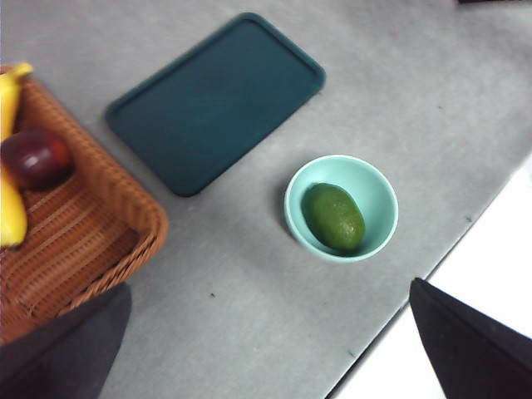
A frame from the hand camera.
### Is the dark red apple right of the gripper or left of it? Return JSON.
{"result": "left"}

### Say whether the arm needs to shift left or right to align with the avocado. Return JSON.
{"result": "right"}

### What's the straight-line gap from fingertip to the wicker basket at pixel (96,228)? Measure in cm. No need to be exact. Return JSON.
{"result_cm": 36}

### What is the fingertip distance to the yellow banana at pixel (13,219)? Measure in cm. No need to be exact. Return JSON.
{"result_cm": 38}

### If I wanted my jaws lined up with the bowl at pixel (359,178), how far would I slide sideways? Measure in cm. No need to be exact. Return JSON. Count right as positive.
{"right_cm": 10}

